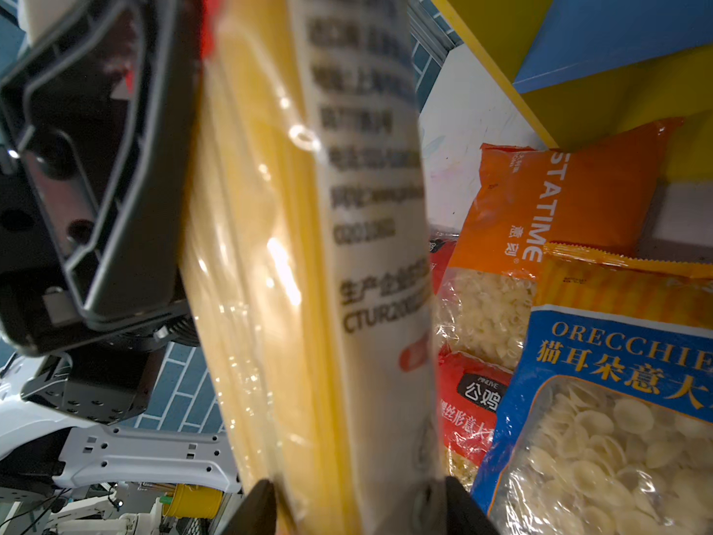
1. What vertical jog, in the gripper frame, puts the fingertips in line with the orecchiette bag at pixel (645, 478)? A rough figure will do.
Move the gripper 0.09 meters down.
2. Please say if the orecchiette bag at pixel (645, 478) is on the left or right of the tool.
right
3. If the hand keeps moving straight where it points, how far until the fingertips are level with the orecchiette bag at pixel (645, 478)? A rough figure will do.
0.07 meters from the fingertips.
